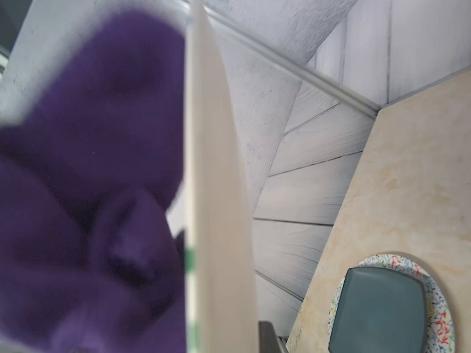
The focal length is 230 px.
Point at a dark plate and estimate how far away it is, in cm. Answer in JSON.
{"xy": [378, 328], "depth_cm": 39.6}
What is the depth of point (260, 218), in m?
0.677
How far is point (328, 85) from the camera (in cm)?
66.0
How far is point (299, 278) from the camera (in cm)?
71.6
